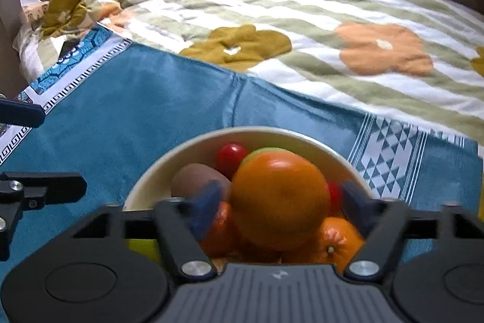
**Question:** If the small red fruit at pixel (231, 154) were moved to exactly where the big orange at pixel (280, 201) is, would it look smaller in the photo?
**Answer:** No

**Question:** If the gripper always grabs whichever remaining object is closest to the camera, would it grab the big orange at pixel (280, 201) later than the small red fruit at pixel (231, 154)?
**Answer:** No

